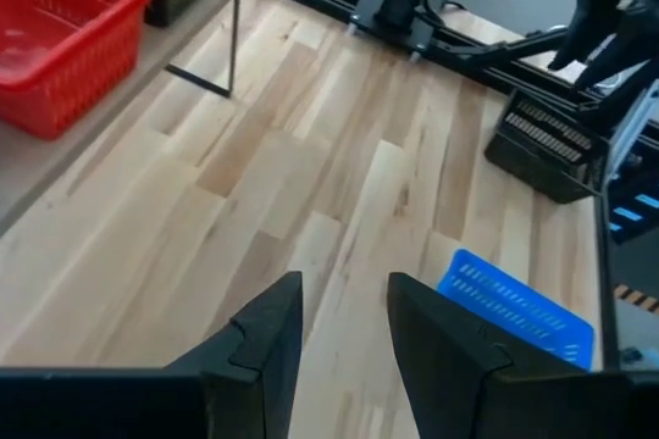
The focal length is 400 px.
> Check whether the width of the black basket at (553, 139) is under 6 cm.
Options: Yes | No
No
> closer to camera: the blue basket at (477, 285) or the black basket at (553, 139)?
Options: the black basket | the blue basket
the blue basket
